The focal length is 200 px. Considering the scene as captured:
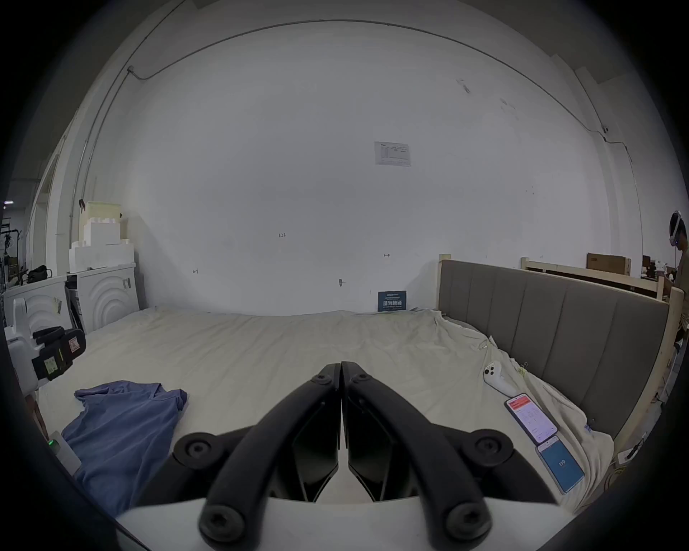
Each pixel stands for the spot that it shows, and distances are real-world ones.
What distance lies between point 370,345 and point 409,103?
1.531m

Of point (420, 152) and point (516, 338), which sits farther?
point (420, 152)

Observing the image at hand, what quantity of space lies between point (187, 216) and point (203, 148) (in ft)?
1.636

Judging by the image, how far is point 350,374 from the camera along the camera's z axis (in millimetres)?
89

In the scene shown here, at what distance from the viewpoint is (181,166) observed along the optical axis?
1012 mm

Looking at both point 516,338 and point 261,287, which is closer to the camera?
point 516,338

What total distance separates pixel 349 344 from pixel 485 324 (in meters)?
0.538

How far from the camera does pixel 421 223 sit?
3.799ft

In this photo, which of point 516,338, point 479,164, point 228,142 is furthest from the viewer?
point 479,164

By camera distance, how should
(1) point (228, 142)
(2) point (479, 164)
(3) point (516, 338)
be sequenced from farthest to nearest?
1. (2) point (479, 164)
2. (1) point (228, 142)
3. (3) point (516, 338)

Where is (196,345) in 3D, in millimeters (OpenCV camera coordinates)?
(-602, 281, 652)

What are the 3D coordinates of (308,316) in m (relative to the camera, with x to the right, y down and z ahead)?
(-0.204, 0.224, 1.103)

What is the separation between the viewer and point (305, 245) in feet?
3.761

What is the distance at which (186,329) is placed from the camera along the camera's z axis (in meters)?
0.784

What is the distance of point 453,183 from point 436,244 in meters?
0.436

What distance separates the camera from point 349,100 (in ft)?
3.353

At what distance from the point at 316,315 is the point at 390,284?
0.471m

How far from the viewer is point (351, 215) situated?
113.7 cm

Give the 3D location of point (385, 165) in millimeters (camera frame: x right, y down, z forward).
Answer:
(243, -666, 1103)

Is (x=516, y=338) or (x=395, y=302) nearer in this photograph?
(x=516, y=338)

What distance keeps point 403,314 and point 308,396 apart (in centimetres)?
106.3

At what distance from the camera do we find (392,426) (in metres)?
0.054

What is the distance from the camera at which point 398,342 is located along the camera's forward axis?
2.411ft
